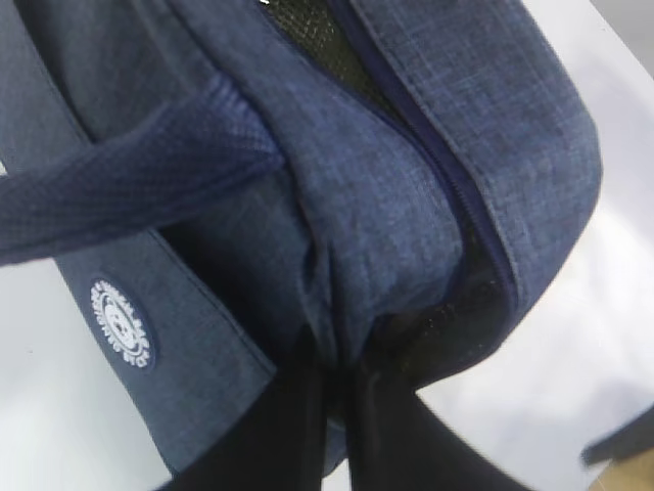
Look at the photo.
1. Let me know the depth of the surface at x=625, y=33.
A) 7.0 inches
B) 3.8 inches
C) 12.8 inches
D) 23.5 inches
D
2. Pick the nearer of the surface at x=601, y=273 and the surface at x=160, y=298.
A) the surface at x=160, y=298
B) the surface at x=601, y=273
A
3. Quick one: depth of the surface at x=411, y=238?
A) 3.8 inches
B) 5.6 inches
A
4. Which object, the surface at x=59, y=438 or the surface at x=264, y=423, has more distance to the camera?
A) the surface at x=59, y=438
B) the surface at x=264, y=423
A
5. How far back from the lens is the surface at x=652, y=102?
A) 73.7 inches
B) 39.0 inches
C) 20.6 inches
C
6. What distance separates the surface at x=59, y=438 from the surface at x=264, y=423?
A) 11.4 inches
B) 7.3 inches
B
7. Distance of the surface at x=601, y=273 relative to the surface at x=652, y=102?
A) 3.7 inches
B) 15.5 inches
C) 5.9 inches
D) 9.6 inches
D
